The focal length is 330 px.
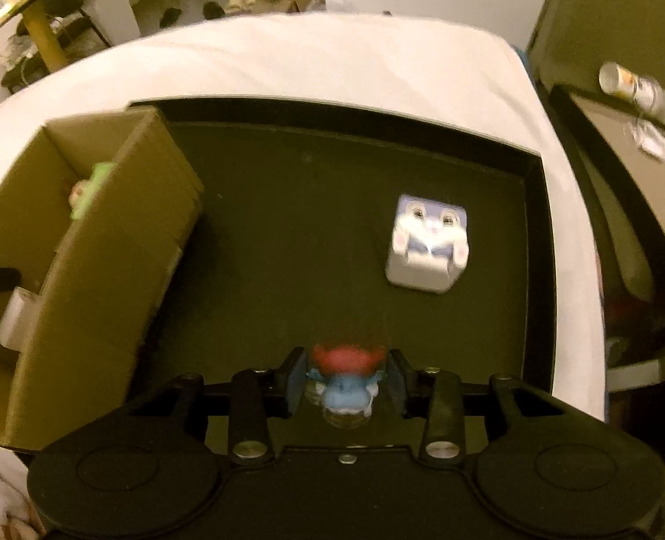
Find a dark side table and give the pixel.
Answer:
(623, 162)

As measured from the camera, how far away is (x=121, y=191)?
0.14 metres

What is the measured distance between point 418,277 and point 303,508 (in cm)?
17.0

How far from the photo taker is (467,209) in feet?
0.77

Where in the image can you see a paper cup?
(623, 81)

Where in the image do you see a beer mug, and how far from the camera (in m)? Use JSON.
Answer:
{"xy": [347, 389], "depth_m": 0.122}

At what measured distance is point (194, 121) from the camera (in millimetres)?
294

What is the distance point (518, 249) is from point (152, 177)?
251 millimetres

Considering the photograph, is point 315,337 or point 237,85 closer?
point 315,337

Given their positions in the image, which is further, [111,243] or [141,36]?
[141,36]

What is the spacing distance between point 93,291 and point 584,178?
472mm

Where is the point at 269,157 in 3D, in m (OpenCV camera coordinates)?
(-0.055, -0.096, 0.265)

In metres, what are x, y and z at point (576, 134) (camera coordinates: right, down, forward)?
(0.313, -0.180, 0.311)

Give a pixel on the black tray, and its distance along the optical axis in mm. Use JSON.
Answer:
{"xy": [320, 232], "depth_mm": 232}

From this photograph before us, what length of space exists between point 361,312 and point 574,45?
0.61m

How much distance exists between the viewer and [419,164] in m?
0.26

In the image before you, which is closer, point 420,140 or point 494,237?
point 494,237

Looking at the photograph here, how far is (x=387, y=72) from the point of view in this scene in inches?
12.25

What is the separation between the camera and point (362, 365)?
127 millimetres

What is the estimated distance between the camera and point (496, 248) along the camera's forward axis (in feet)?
0.72

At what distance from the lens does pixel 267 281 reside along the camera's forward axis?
218 millimetres
